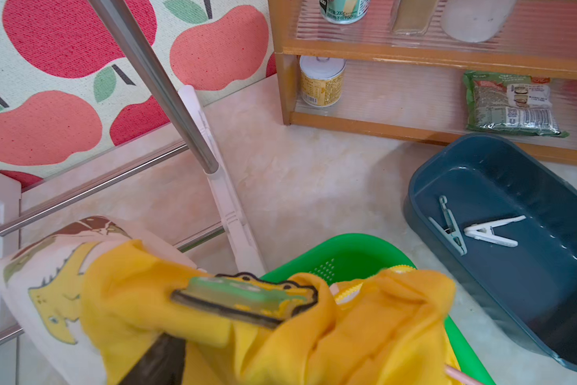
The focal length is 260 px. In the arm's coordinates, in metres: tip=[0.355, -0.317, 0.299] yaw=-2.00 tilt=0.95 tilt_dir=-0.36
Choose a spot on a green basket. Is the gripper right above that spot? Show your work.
Green basket: at (351, 255)
Where the gripper would land: (272, 332)
Offset right in the picture: about 0.070 m
Offset up in the picture: about 0.070 m
Picture right, in the arm's axes = (cos(yaw), sin(yaw)) = (cos(-2.00), sin(-2.00)) = (-0.416, -0.909)
Picture up, in the arm's axes = (-sin(yaw), cos(yaw)) = (0.909, -0.416)
Move = offset right * picture right + offset up * picture up = 0.070 * (-0.416, -0.909) + 0.070 * (0.909, -0.416) = (0.035, -0.093) m
Goal = tip + move = (0.355, -0.317) + (0.035, -0.093) = (0.390, -0.410) m
Distance to move = sqrt(0.035^2 + (-0.093)^2) = 0.099 m
Lined up (within 0.02 m)? 0.099 >= 0.02, so no
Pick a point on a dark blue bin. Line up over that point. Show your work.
Dark blue bin: at (564, 290)
Where the gripper would land: (272, 332)
Offset right in the picture: about 0.335 m
Offset up in the picture: about 0.039 m
Picture right, in the arm's axes = (cos(yaw), sin(yaw)) = (cos(-2.00), sin(-2.00)) = (-0.416, -0.909)
Picture up, in the arm's axes = (-sin(yaw), cos(yaw)) = (0.909, -0.416)
Move = offset right * picture right + offset up * picture up = 0.335 * (-0.416, -0.909) + 0.039 * (0.909, -0.416) = (-0.104, -0.321) m
Goal = tip + move = (0.355, -0.317) + (-0.104, -0.321) = (0.251, -0.638) m
Distance to move = sqrt((-0.104)^2 + (-0.321)^2) = 0.337 m
Lined up to begin with (within 0.02 m)? 0.337 >= 0.02, so no
